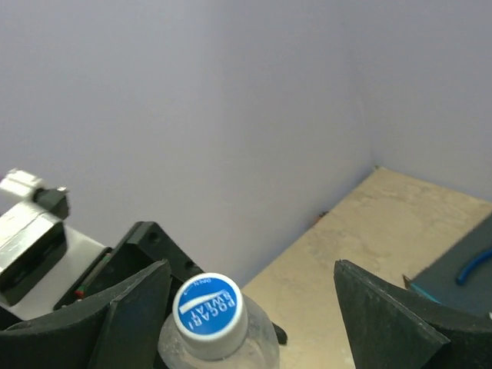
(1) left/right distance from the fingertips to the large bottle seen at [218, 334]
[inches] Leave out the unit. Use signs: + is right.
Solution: -0.5
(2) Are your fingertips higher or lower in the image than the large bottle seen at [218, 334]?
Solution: higher
